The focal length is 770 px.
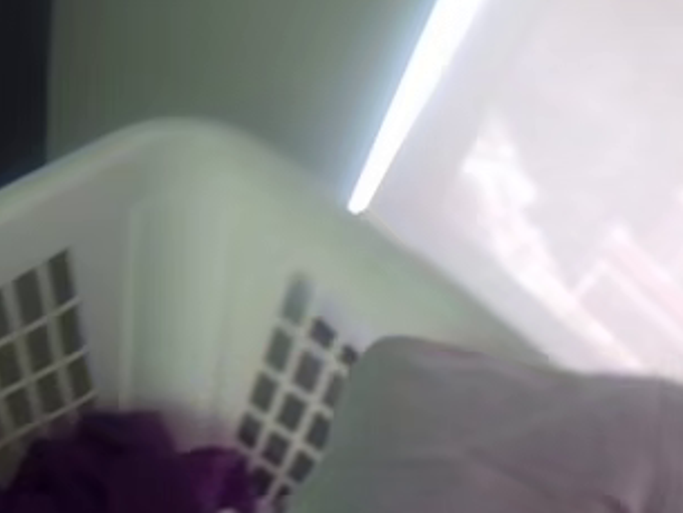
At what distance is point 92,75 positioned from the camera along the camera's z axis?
3.193 ft

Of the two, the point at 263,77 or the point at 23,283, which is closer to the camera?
the point at 23,283

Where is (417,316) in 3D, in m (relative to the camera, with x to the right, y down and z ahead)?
(0.037, 0.029, 0.371)

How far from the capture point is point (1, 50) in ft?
3.116

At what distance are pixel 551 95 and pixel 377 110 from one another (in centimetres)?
17.6

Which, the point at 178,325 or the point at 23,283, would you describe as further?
the point at 178,325

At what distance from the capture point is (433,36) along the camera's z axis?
0.622 m

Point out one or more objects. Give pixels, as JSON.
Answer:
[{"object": "grey cloth", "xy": [527, 482]}]

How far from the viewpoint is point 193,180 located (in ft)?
1.348

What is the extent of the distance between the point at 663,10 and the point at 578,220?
0.615 ft

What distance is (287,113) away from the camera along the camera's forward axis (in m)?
0.769

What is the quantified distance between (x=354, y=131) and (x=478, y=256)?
164 millimetres

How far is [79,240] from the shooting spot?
15.13 inches

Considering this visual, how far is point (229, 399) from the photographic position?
474 millimetres

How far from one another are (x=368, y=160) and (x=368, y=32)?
0.124 meters

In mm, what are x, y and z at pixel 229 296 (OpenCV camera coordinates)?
(-64, 22, 437)

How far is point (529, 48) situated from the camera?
1.869 feet

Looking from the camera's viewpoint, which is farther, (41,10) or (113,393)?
(41,10)
